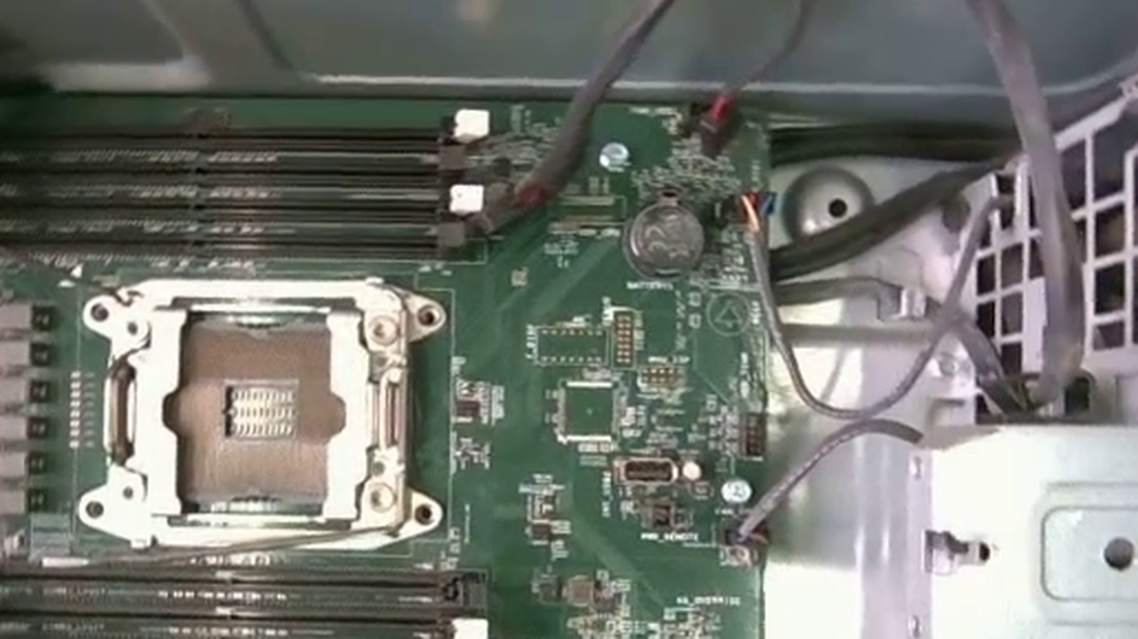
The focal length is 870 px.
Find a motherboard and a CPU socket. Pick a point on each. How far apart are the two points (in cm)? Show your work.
Motherboard: pixel (226, 461), depth ≈ 24.5 cm
CPU socket: pixel (256, 413), depth ≈ 24.6 cm
Gap in the image plane ≈ 1.6 cm
Depth gap = 24.6 - 24.5 = 0.1 cm
Total distance = √(gap in the image plane² + depth gap²) = √(1.6² + 0.1²) = 1.6 cm
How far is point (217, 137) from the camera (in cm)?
24.6
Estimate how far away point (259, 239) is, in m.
0.246
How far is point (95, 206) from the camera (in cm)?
24.7
